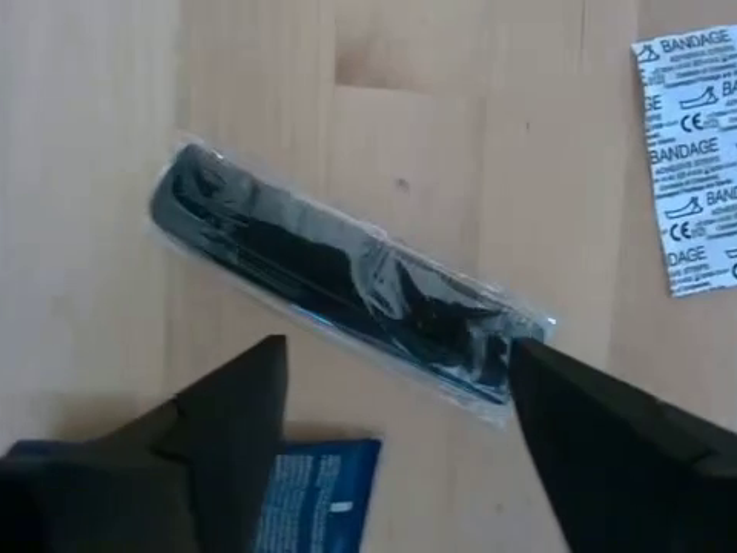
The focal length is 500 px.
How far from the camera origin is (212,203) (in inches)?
5.78

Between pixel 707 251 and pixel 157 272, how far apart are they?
0.175m

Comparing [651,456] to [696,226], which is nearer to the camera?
[651,456]

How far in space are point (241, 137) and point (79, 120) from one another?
0.154ft

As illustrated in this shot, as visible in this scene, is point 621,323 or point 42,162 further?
point 621,323

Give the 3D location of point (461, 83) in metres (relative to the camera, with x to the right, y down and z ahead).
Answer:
(0.028, -0.059, 0.152)

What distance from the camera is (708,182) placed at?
0.163m

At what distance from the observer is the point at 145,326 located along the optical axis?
148mm

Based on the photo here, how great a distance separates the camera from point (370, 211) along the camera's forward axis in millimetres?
152

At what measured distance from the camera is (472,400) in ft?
0.524

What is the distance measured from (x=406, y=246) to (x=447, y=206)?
18mm

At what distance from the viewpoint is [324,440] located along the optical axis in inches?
6.14

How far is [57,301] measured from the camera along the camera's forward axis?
0.476 ft

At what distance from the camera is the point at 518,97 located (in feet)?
0.506

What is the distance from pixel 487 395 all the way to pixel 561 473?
0.242ft

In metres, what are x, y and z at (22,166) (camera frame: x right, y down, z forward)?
(-0.101, -0.032, 0.141)

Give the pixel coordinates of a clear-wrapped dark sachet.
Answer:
(346, 277)

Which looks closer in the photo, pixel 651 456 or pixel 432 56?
pixel 651 456

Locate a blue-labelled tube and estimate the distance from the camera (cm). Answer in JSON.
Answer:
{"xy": [313, 476], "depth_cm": 14.6}
